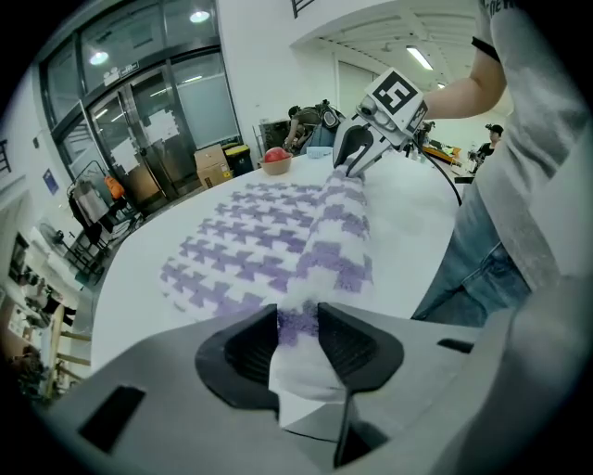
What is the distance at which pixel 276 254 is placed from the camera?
20.6cm

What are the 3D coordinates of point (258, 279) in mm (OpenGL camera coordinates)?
(-52, -56, -176)

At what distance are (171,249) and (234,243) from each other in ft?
0.533

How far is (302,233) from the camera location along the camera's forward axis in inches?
9.27

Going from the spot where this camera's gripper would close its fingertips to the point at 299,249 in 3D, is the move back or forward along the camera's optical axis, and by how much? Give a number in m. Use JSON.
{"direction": "forward", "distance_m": 0.099}

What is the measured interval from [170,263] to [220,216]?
0.487ft

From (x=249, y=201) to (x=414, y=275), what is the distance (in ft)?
1.200

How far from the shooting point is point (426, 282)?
14.8 cm

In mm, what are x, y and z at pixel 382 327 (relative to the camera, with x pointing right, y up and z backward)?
(46, -49, -62)

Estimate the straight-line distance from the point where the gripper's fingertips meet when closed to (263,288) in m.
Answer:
0.076

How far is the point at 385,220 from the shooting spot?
244 millimetres

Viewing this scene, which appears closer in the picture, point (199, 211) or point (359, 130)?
point (359, 130)

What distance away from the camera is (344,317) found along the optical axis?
78mm

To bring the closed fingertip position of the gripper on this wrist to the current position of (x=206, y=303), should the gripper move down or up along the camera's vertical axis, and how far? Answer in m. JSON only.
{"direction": "down", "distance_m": 0.033}

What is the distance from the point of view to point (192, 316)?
147mm

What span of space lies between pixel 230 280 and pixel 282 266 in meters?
0.075

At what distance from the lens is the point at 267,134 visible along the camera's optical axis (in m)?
2.938

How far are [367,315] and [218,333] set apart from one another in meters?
0.089

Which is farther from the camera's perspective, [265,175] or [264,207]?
[265,175]

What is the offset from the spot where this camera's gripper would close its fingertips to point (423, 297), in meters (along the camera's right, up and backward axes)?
(0.151, -0.023, -0.025)

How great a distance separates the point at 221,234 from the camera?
0.257 m

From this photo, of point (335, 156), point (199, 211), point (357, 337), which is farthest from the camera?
point (199, 211)

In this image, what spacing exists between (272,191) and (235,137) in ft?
14.219

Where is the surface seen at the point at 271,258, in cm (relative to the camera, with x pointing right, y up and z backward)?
(-3.8, -3.1, -20.1)

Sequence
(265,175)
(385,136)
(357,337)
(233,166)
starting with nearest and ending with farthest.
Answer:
1. (357,337)
2. (385,136)
3. (265,175)
4. (233,166)

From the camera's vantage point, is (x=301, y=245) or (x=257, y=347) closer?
(x=257, y=347)

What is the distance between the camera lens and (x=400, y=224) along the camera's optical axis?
0.233 m
